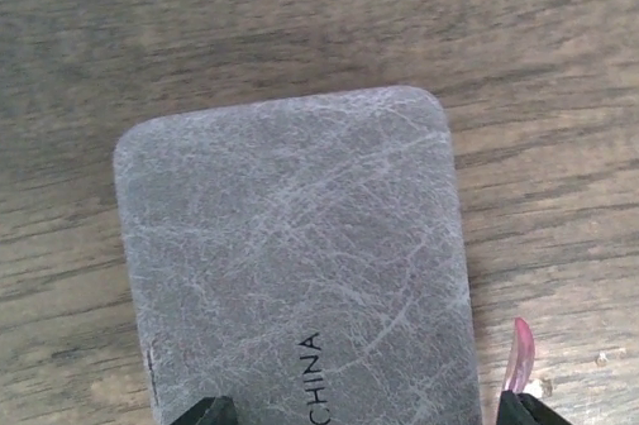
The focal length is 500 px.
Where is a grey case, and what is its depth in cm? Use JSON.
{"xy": [294, 246], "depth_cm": 9.4}
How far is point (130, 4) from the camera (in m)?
0.124
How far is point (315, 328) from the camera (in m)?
0.095
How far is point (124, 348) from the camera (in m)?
0.132
